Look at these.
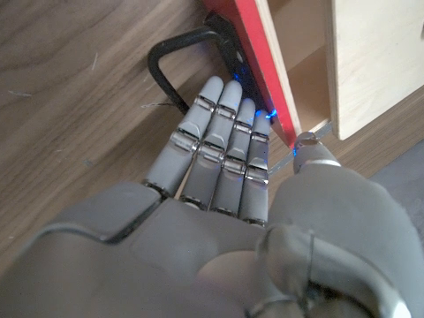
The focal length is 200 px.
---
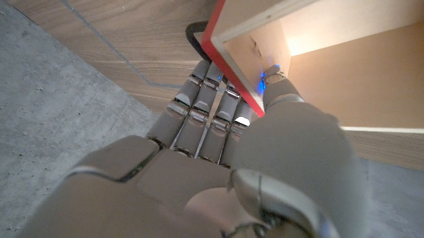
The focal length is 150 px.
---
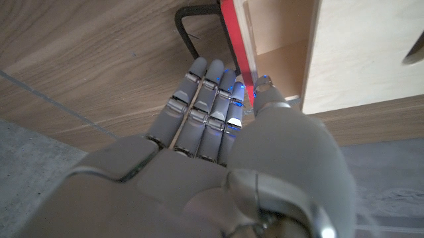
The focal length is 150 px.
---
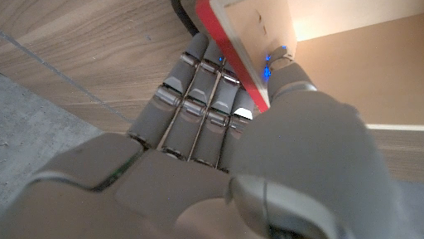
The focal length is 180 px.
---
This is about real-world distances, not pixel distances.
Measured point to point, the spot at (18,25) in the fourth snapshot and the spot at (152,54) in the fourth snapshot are 21 cm apart.
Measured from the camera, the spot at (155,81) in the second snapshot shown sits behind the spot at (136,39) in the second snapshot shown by 14 cm.
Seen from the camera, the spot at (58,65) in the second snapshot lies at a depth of 45 cm.
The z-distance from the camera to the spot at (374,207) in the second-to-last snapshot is 38 cm.
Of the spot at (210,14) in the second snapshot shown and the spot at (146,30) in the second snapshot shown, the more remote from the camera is the spot at (146,30) in the second snapshot shown.
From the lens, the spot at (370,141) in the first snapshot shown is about 37 cm away.
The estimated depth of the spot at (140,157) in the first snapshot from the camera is 24 cm.
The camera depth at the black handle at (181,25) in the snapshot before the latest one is 20 cm.
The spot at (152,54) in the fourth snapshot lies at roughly 26 cm from the camera.
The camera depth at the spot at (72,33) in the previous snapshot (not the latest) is 22 cm.
